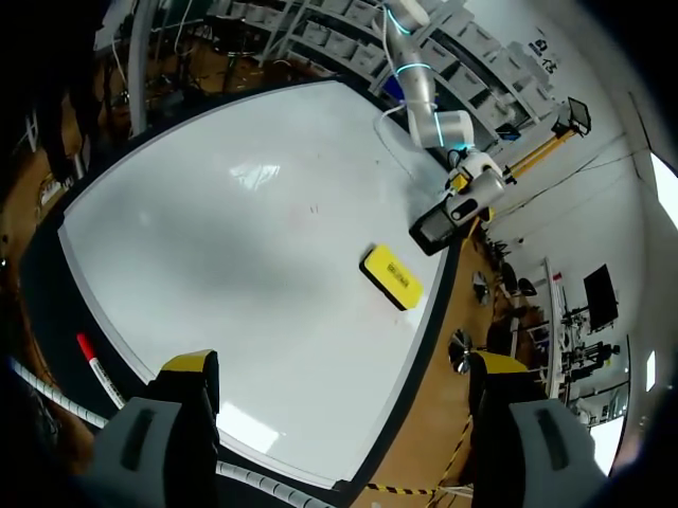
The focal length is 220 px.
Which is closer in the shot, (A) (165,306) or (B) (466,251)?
(A) (165,306)

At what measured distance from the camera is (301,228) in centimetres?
32.1

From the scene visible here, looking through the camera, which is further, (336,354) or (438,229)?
(438,229)

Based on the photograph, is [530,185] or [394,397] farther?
[530,185]

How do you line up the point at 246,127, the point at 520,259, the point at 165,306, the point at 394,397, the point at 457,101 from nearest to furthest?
the point at 165,306, the point at 394,397, the point at 246,127, the point at 457,101, the point at 520,259

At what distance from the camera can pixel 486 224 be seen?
2.37m

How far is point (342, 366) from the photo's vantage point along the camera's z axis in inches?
10.66

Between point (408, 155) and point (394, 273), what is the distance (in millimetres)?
422

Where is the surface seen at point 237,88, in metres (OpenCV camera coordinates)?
(-0.898, -1.437, 1.305)

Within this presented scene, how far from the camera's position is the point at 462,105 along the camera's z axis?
143.0 cm

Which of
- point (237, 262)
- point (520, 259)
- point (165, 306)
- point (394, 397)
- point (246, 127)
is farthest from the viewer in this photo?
point (520, 259)

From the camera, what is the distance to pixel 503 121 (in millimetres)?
1233

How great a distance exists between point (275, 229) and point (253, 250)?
0.05m

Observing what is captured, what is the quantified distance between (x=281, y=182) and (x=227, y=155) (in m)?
0.11

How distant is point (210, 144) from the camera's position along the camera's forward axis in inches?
11.51

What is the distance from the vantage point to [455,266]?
1.590ft

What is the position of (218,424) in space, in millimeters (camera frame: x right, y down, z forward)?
(-141, 185, 168)

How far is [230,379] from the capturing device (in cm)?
20.0

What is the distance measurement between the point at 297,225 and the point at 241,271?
0.11 m

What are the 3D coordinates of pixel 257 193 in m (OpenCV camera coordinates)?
(-0.129, -0.099, 0.306)

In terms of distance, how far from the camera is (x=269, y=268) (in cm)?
27.5

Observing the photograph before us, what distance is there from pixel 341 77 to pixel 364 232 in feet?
2.27

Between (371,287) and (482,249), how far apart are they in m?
2.60
